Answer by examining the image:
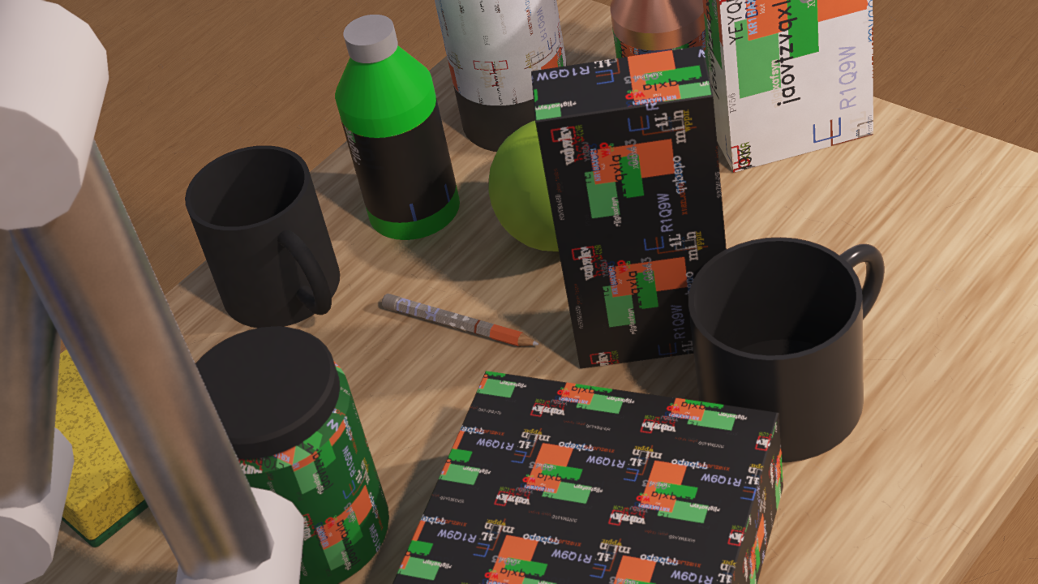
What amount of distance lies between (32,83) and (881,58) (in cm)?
210.7

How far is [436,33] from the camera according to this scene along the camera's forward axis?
107.97 inches

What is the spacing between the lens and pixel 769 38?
1020mm

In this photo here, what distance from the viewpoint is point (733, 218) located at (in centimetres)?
105.6

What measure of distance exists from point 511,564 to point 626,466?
0.256ft

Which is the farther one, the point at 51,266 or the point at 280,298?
the point at 280,298

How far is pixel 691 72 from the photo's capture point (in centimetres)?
86.7

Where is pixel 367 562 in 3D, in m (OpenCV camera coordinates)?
(-0.079, 0.142, 0.902)

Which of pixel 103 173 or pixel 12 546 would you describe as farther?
pixel 12 546

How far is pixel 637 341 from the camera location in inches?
38.25

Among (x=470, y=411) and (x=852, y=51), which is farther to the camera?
(x=852, y=51)

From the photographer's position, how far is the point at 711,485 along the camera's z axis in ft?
2.74

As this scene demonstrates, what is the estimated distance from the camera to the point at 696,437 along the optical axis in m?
0.86

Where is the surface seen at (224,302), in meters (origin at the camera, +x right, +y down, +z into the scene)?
(-0.181, 0.007, 1.056)

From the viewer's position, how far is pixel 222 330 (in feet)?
3.46

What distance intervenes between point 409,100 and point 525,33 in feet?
0.32

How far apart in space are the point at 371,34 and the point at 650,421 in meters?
0.30
